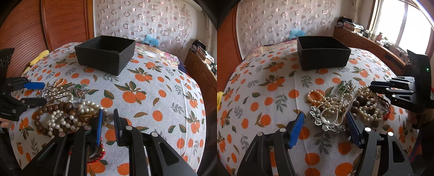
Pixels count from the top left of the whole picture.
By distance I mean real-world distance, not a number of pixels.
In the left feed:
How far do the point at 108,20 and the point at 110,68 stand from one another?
218.9 cm

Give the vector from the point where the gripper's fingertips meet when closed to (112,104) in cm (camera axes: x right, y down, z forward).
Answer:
(0.6, -1.5, 1.2)

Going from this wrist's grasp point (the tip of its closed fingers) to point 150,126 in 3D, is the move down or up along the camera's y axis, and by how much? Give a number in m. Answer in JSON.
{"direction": "down", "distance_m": 0.020}

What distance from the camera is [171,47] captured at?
1.291 meters

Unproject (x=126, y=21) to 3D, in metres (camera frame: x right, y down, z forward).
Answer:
(0.419, -1.626, 1.398)

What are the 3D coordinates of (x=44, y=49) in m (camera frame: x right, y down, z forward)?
(-0.711, -0.474, 0.636)

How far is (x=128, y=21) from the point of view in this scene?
1.386 m

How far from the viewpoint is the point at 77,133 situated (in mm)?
68

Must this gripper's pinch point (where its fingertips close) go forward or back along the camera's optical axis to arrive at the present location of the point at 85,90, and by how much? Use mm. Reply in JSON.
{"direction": "forward", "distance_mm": 32}

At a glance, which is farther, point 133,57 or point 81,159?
point 133,57

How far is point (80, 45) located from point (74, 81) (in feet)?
0.341

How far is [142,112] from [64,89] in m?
0.163

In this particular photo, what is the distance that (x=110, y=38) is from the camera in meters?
0.239

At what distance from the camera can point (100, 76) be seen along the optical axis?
18.7 centimetres

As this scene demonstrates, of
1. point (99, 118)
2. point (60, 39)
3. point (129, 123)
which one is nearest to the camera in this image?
point (99, 118)

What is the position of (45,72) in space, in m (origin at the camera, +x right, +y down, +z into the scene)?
(-0.208, -0.062, 0.215)

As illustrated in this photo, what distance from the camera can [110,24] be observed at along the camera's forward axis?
159.2 cm

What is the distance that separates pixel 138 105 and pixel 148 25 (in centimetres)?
205.5

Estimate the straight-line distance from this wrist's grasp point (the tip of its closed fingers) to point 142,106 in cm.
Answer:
6.1

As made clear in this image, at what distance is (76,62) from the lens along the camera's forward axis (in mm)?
233

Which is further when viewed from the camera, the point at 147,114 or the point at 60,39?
the point at 60,39

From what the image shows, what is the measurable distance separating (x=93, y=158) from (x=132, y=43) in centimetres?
25.4

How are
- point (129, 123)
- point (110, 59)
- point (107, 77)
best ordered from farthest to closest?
point (107, 77) → point (110, 59) → point (129, 123)

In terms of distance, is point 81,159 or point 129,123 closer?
point 81,159

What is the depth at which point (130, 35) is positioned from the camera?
1.636 meters

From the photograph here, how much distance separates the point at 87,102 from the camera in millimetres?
133

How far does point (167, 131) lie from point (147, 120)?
0.148 feet
